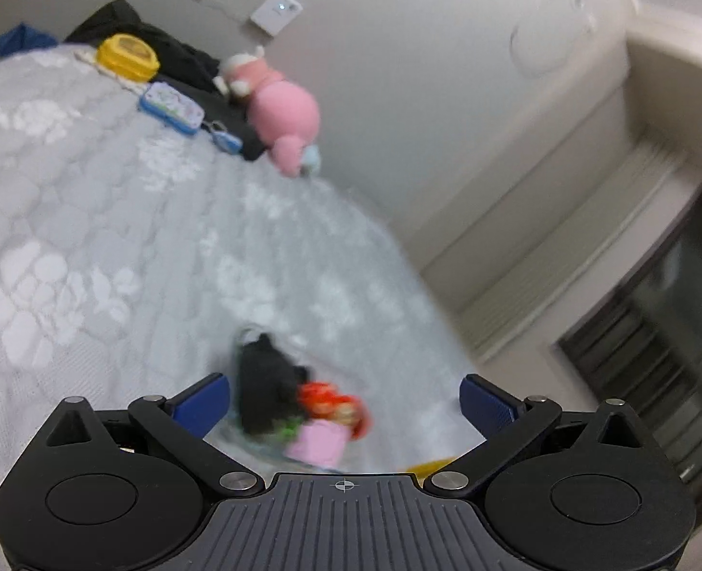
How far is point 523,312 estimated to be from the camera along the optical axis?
178.5cm

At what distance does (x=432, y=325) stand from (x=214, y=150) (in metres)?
0.758

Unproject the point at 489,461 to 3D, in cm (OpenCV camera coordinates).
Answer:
(3.0, 3.7, 6.6)

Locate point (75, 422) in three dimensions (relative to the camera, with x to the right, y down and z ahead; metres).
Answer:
(-0.074, 0.037, 0.071)

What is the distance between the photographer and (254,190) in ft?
2.431

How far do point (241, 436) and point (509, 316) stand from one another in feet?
5.933

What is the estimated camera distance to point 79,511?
4.0 centimetres

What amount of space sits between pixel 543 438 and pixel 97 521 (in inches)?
3.93

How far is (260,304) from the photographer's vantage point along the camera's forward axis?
1.547 ft

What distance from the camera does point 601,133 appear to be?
5.031ft

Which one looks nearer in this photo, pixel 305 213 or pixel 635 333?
pixel 305 213

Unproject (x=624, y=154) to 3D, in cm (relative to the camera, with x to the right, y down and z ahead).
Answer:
(169.3, -80.7, 163.7)

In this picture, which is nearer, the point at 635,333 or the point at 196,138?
the point at 196,138

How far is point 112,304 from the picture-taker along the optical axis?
27.3 cm

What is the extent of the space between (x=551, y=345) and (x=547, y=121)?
114.3cm

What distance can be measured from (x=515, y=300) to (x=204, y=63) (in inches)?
71.93

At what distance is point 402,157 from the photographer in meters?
1.467

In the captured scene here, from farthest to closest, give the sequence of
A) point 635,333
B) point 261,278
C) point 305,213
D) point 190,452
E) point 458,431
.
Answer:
point 635,333
point 305,213
point 458,431
point 261,278
point 190,452

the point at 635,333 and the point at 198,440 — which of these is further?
the point at 635,333

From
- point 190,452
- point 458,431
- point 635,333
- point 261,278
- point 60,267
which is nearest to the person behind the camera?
point 190,452

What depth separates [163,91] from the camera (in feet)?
1.998

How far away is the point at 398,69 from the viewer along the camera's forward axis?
1232mm

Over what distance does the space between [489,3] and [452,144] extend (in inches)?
27.50
